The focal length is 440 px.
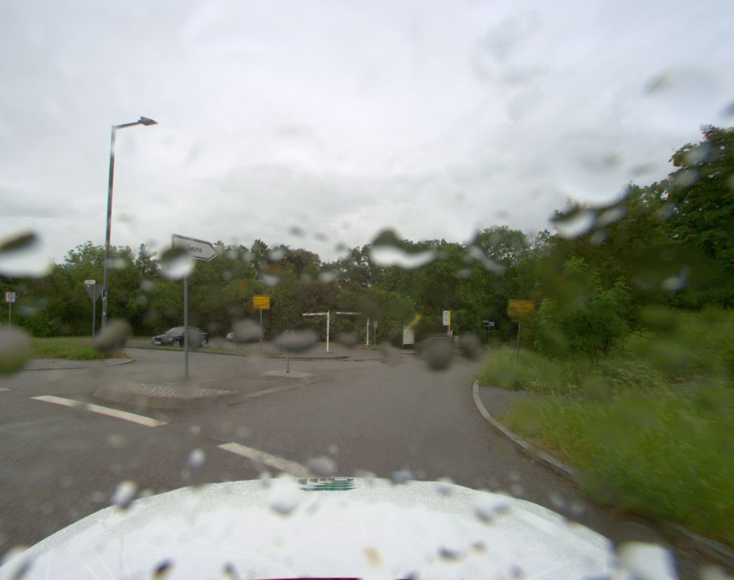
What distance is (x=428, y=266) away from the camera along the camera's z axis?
6401 cm

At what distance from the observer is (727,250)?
2953 centimetres

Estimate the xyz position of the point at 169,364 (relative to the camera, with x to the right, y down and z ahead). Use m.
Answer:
(-6.56, 2.41, 13.62)

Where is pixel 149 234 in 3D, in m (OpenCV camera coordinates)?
(-3.82, -0.95, 7.28)

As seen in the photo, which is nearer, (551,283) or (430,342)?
(551,283)

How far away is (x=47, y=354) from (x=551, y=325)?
16.0m

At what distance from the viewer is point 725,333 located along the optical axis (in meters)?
7.82

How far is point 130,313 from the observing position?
137ft

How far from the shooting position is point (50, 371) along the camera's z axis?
984 cm

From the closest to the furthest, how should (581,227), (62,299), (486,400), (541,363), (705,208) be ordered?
(486,400), (541,363), (581,227), (705,208), (62,299)

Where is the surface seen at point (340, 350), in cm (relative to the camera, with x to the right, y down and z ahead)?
(-187, 382, 2774)

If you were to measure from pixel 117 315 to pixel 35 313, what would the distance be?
24.0 ft

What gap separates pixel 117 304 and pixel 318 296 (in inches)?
778

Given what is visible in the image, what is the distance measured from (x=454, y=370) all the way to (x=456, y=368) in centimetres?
92

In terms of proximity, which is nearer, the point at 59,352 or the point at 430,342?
the point at 59,352

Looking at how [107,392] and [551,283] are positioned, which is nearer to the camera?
[107,392]

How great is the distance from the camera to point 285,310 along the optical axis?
4058 centimetres

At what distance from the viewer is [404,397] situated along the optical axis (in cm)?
909

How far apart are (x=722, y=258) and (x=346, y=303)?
26.7 m

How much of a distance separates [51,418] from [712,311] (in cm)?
3124

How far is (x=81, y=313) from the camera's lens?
1701 inches

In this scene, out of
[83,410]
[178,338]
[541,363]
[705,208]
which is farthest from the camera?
[705,208]

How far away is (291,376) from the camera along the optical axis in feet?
36.9
